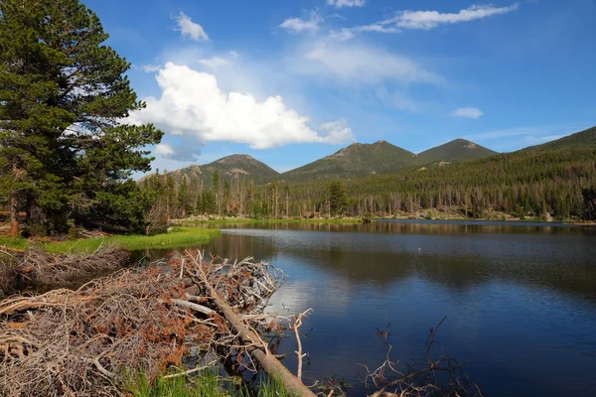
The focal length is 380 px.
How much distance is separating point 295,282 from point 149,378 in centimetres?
1516

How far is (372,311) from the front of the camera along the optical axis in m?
16.2

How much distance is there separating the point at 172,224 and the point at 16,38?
44.9 m

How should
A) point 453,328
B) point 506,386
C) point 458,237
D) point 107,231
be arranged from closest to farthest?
1. point 506,386
2. point 453,328
3. point 107,231
4. point 458,237

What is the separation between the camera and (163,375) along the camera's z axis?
25.9 feet

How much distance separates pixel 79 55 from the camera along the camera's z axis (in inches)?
1215

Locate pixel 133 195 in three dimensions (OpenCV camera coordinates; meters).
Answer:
(-14.65, -0.31, 34.00)

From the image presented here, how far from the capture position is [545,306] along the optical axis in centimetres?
1756

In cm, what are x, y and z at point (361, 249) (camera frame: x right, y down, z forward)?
(680, 552, 4116)

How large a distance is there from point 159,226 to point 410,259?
1201 inches

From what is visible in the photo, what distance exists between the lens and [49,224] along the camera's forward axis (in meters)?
29.9

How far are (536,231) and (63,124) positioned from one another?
270 feet

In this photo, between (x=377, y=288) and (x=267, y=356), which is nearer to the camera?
(x=267, y=356)

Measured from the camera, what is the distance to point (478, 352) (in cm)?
1170

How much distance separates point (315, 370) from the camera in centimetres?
1001

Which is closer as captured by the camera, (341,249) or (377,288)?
(377,288)

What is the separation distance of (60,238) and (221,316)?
83.2 ft

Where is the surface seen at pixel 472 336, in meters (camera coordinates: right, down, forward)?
(6.05, 4.81, 13.23)

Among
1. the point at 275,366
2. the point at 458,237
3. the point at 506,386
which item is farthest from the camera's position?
the point at 458,237

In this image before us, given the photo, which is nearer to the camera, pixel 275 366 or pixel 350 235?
pixel 275 366

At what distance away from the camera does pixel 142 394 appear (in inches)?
263

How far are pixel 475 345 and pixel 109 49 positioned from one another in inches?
1340

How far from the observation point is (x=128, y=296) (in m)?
10.2
